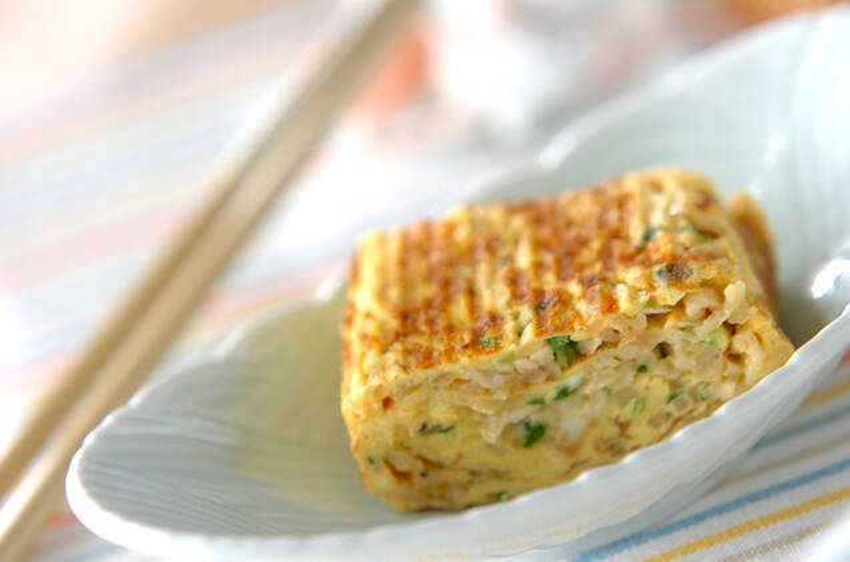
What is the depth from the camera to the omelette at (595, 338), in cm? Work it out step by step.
Edge pixels: (339, 384), (775, 296)
Physical size across the line of sight ≈ 7.6 cm
Size in pixels = √((775 - 339)² + (384 - 296)²) = 445 px
Focal length ≈ 3340 px
Distance from the camera = focal length · physical size / size in pixels = 3340 · 7.6 / 445 = 57.0 cm
